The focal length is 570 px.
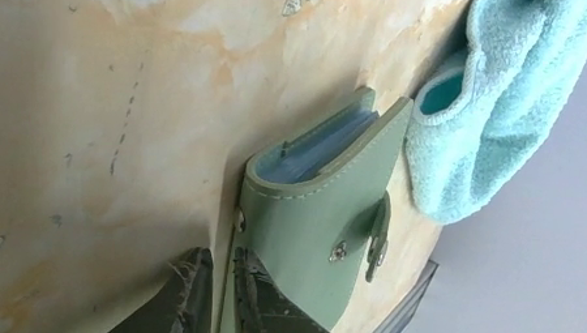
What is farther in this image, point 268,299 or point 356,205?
point 356,205

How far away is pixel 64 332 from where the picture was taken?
110 millimetres

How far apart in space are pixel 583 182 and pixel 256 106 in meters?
0.551

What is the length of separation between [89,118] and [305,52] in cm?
7.4

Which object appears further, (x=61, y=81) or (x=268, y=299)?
(x=268, y=299)

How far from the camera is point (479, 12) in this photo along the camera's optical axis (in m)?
0.277

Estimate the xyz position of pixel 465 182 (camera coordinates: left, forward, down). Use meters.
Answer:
(-0.109, 0.384, 0.011)

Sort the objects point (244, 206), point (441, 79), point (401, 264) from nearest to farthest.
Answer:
point (244, 206)
point (441, 79)
point (401, 264)

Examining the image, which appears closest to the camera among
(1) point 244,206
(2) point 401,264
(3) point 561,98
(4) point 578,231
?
(1) point 244,206

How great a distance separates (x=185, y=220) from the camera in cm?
13.5

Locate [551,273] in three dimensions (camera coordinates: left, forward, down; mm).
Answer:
(-270, 634, 114)

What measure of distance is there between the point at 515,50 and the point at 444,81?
0.044m

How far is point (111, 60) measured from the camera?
0.090 m

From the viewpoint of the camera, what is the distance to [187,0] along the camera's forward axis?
3.96 inches

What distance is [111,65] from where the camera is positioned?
0.298ft

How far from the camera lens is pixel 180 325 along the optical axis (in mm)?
93

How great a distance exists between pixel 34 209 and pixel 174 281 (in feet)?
0.124

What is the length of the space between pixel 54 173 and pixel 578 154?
60.3 centimetres

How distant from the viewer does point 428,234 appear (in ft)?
1.738

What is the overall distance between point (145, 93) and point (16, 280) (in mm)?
40

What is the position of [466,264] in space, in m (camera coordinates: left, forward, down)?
(-0.196, 0.678, 0.114)

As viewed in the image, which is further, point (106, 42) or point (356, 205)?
point (356, 205)

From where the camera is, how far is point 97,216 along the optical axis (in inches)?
4.09
